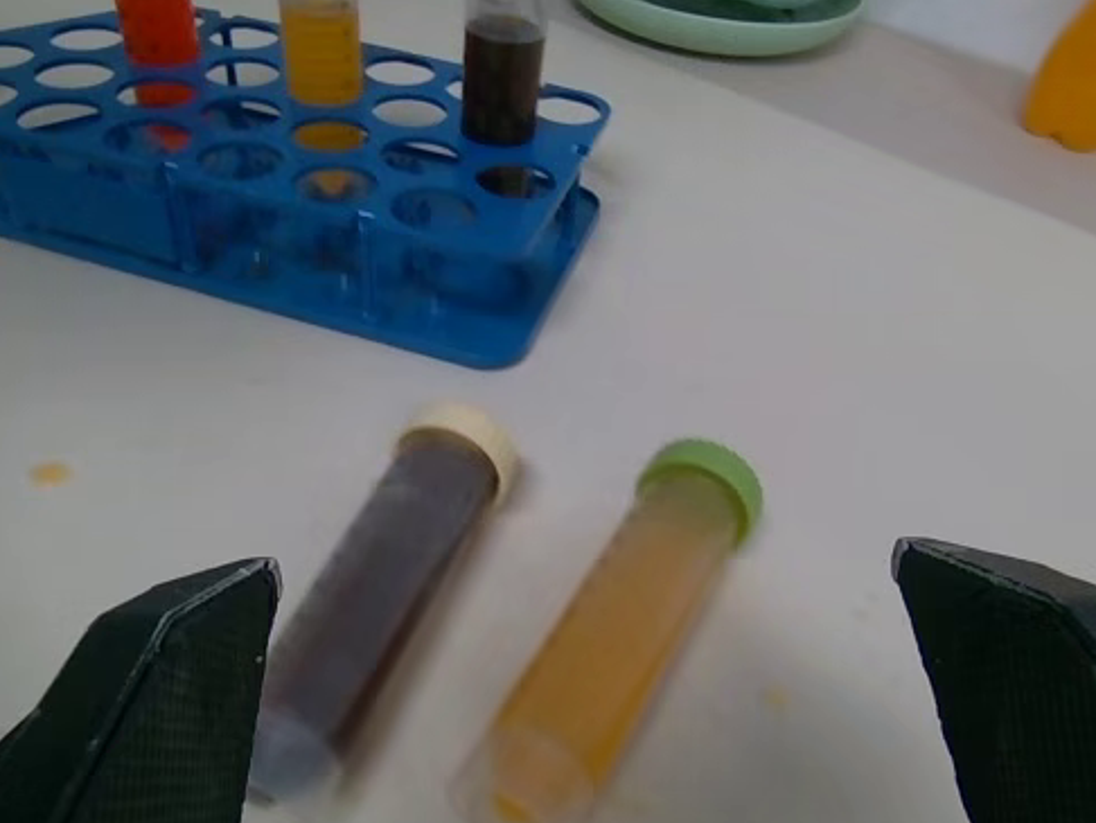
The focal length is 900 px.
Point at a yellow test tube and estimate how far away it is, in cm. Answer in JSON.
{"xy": [549, 754], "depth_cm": 19.4}
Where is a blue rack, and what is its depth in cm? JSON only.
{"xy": [389, 240], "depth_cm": 29.6}
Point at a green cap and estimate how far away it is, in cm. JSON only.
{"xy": [704, 456], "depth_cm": 24.5}
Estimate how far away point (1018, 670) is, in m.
0.08
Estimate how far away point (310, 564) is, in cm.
24.2
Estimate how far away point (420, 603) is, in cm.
22.3
